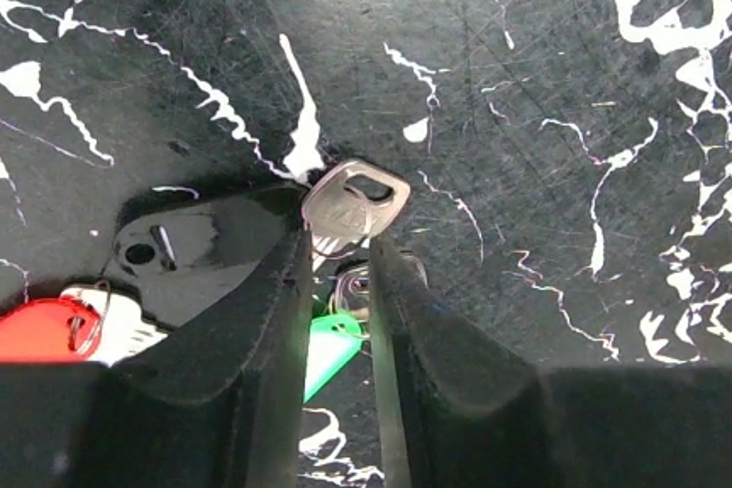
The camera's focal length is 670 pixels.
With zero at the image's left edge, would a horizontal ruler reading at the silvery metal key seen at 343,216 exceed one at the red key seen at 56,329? Yes.
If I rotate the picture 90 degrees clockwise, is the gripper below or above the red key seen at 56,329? Below.
